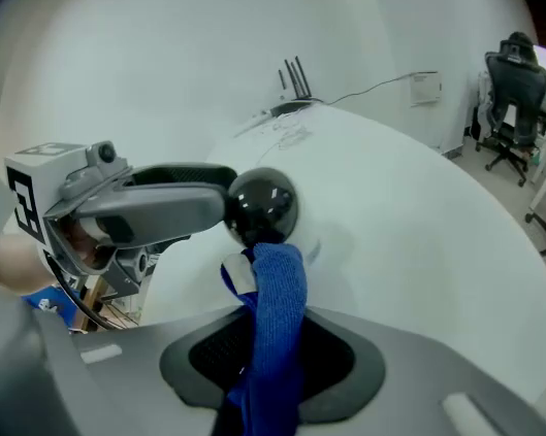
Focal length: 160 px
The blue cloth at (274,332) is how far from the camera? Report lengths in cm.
7.3 centimetres

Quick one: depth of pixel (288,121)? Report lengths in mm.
541 millimetres

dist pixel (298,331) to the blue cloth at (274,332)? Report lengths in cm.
1.6 centimetres

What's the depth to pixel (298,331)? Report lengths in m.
0.077 metres

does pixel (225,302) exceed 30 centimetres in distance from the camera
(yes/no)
no

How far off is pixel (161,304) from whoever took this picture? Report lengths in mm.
214 millimetres

